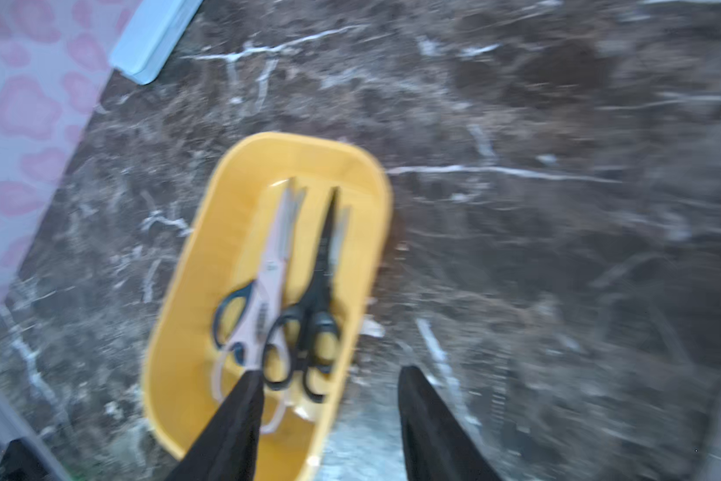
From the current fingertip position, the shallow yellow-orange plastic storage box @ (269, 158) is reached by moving 0.058 metres to the left, 0.010 metres up and 0.219 metres forward.
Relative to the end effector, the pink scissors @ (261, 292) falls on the left.
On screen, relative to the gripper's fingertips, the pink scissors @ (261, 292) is higher.
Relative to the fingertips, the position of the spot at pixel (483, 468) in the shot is lower.
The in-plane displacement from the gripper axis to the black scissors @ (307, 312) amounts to 0.018 metres to the left and 0.098 metres down.
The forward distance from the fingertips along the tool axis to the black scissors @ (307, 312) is 0.137 metres.
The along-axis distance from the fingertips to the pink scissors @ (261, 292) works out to 0.154 metres.
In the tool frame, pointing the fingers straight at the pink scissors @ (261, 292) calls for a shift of 0.063 metres to the left and 0.092 metres down.
